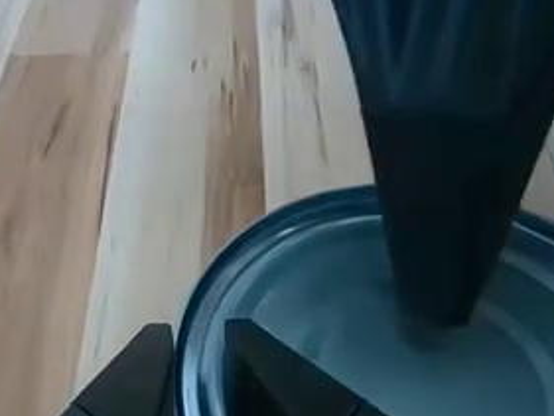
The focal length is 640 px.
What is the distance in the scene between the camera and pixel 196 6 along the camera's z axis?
17.7 centimetres

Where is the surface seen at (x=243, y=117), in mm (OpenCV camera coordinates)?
(-8, -21, 154)

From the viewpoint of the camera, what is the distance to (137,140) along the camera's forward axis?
0.483 feet

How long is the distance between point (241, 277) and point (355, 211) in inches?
1.02

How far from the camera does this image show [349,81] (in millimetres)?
163

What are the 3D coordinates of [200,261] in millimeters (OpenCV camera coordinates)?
(-16, 11, 128)

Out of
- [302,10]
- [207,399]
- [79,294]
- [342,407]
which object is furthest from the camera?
[302,10]

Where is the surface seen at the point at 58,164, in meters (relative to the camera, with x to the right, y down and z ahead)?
(-0.050, -0.010, 0.140)

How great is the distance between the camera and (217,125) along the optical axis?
0.498 ft

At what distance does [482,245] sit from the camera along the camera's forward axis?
0.108m

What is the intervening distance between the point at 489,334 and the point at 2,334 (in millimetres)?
87

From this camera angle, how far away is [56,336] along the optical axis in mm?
113

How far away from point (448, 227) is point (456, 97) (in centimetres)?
2.0

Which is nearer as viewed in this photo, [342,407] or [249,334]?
[342,407]

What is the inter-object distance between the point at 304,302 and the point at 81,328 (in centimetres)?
4.1

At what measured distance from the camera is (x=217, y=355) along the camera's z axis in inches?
4.14

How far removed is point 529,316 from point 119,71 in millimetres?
107

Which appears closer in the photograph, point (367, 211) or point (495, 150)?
point (495, 150)

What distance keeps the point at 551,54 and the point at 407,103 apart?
0.063 feet

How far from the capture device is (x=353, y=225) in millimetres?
123

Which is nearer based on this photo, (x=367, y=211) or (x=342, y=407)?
(x=342, y=407)

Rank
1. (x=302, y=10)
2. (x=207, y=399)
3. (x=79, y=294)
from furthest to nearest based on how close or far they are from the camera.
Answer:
(x=302, y=10), (x=79, y=294), (x=207, y=399)

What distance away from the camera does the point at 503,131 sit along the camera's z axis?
100 mm
